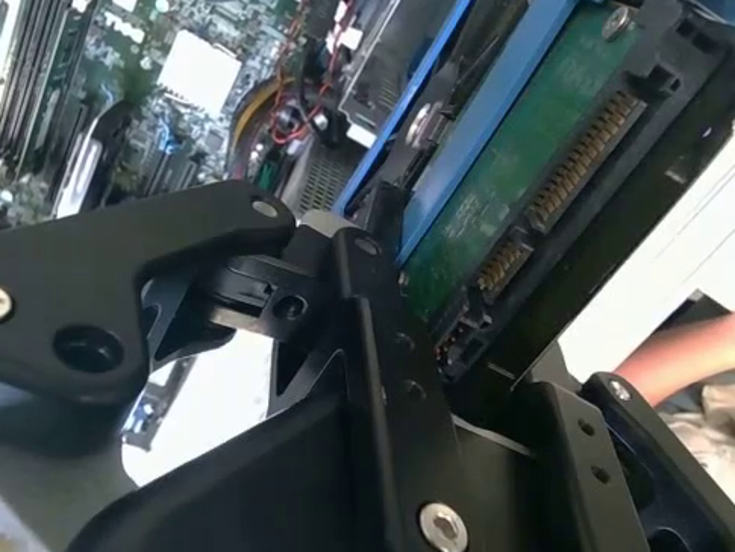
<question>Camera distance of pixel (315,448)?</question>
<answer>7.5 cm.</answer>
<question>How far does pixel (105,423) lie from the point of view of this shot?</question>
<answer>6.7 cm.</answer>
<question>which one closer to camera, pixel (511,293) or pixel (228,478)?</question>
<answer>Pixel (228,478).</answer>
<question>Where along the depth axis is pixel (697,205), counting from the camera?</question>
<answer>47.2 cm.</answer>
